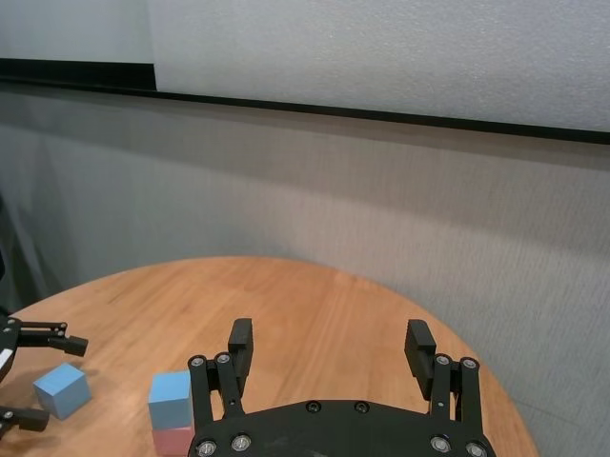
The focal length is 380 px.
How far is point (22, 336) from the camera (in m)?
0.350
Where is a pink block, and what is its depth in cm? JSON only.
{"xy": [172, 442], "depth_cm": 30.2}
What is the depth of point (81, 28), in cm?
73.2
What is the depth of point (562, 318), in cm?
44.9
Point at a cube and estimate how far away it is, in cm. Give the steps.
Location: (62, 390)
Edges: (51, 371), (76, 410)
Apparent span = sqrt((76 - 51)^2 + (410 - 371)^2) = 46 px
True span: about 4.2 cm
Distance from the camera = focal length * true span / apparent span = 380 * 4.2 / 46 = 34.7 cm
